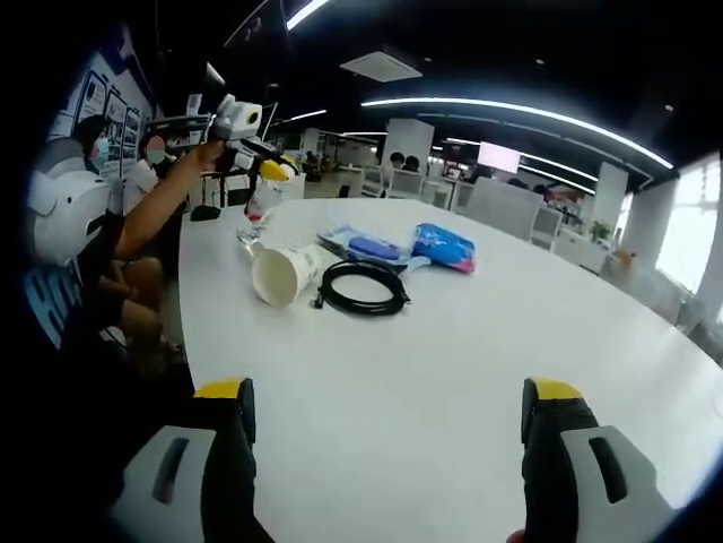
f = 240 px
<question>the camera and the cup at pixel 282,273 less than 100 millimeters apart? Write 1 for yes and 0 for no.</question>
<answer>0</answer>
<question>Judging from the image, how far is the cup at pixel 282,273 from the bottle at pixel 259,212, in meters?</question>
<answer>0.203 meters</answer>
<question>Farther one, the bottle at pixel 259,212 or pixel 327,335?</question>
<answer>the bottle at pixel 259,212</answer>
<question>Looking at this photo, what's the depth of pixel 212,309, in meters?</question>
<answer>0.240 meters</answer>
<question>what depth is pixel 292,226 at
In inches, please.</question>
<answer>21.8 inches</answer>
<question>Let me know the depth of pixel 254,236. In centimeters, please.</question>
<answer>45.7 centimeters</answer>
